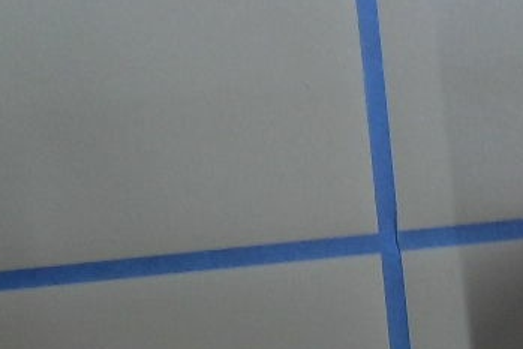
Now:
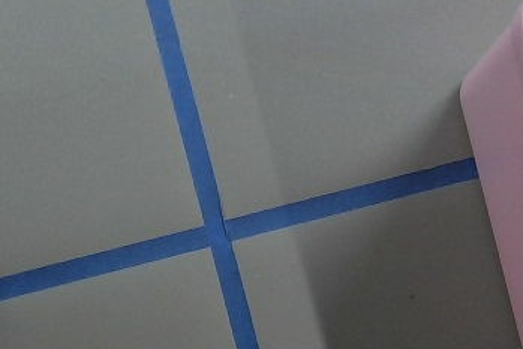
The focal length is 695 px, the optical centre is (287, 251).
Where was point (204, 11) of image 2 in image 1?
[409, 37]
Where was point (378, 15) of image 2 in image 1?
out of view
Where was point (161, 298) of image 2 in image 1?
[327, 294]
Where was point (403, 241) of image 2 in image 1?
out of view
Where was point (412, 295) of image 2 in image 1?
out of view
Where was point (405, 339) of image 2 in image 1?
out of view
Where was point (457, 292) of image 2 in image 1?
out of view
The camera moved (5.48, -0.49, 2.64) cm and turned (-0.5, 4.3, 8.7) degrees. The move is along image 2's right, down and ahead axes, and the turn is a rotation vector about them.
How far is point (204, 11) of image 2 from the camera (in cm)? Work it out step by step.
In image 1: (409, 37)
Lens distortion: small
With the camera's turn undone = (409, 37) rotated by (0.5, -4.3, -8.7) degrees = (322, 20)
Shift in x = 322 - 204 = 118 px
Pixels from centre = 322 - 287 = 35 px
Depth = (focal length * move right - pixels from centre * move ahead) / shift = (695 * 5.48 - 35 * 2.64) / 118 = (3808.6 - 92.4) / 118 = 3716.2 / 118 = 31.5 cm
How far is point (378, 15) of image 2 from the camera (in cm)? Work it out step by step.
In image 1: out of view, so can't triangulate
Estimated depth: about 31.6 cm
